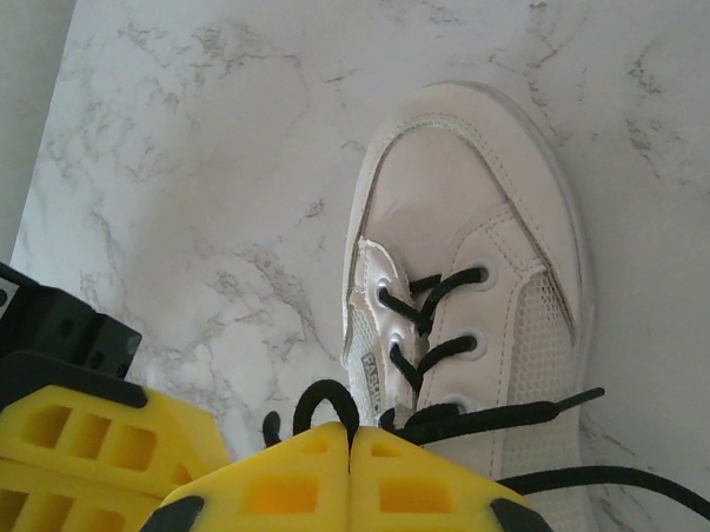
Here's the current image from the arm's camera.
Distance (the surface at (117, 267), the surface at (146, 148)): 100mm
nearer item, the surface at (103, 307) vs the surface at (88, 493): The surface at (88, 493)
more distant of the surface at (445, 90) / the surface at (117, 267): The surface at (117, 267)
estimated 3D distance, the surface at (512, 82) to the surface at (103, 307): 354mm
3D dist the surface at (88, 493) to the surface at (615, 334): 163mm
